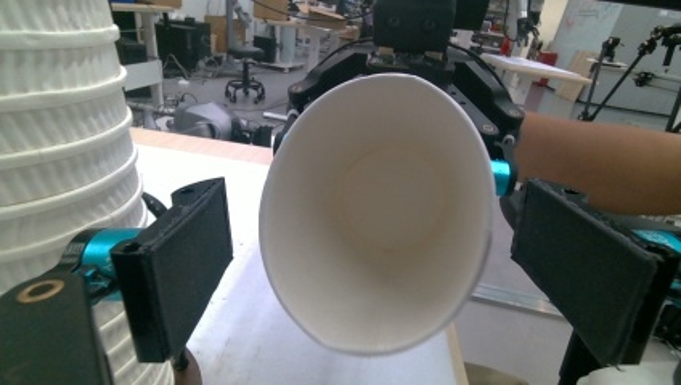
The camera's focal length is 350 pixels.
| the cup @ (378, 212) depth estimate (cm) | 15.7 |
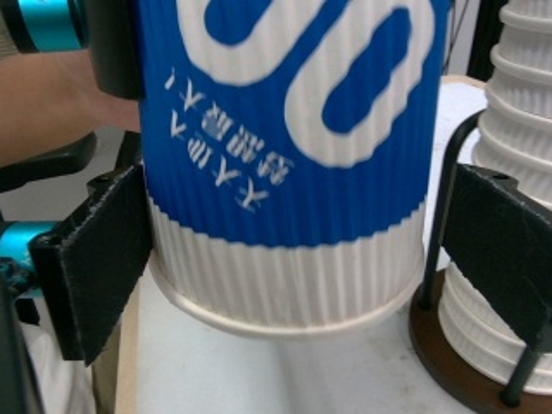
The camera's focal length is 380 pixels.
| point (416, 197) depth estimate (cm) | 7.6 |
